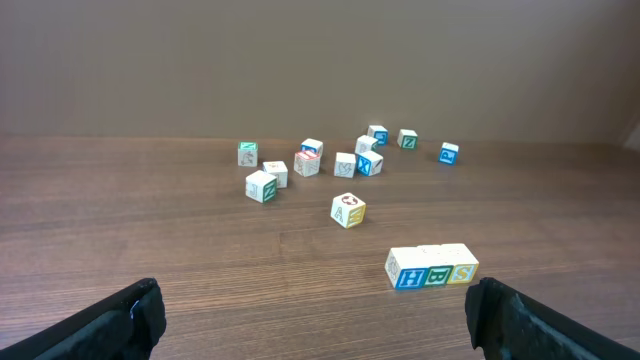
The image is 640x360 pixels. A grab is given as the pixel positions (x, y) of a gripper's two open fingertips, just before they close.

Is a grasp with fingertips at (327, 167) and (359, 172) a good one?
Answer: Yes

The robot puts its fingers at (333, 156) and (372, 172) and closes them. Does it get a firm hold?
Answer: No

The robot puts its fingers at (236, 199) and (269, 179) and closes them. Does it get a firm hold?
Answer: No

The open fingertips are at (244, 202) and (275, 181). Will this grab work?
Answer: No

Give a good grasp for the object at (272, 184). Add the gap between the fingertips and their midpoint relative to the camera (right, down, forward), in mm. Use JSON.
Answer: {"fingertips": [[237, 186], [284, 196]], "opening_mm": 68, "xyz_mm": [-82, 14, 445]}

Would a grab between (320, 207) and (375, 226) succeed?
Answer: Yes

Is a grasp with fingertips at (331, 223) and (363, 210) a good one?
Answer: Yes

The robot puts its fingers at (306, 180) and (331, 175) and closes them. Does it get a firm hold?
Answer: No

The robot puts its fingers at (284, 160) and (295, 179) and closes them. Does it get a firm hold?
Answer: No

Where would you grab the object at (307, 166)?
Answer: [[284, 162], [323, 176]]

